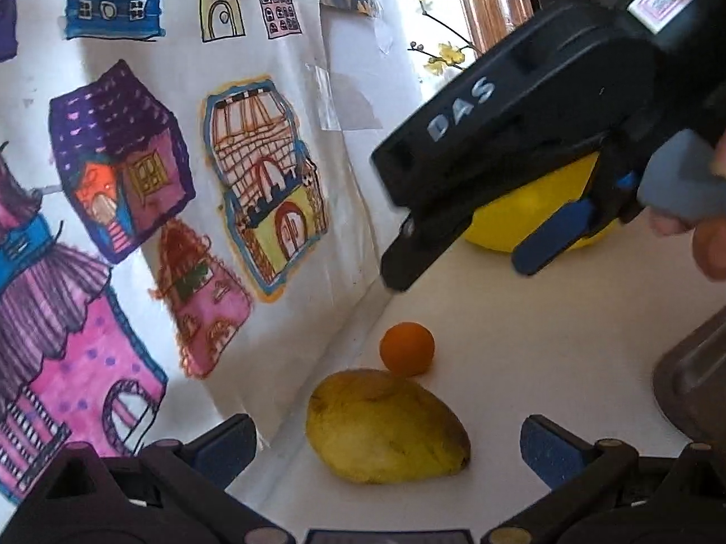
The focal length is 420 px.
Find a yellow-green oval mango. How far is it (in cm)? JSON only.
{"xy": [384, 427], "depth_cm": 16.5}
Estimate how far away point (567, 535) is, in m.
0.06
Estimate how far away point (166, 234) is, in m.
0.14
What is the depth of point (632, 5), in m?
0.07
